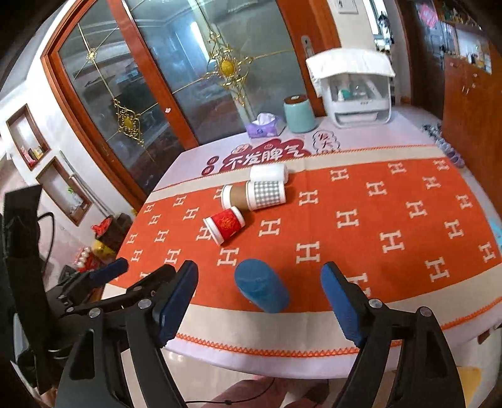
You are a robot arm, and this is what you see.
For grasp planning, which is the physically smaller object: the red cup at x=227, y=222 or the teal canister?
the red cup
Thinking about the red cup at x=227, y=222, would the teal canister need to go farther away from the camera or closer to the camera to end up in the same spot?
closer
Is the red cup at x=227, y=222 closer to the camera or farther from it than the blue cup at x=259, y=284?
farther
Down or up: in the picture, where is the blue cup at x=259, y=284 compared with the red cup at x=227, y=222?
down
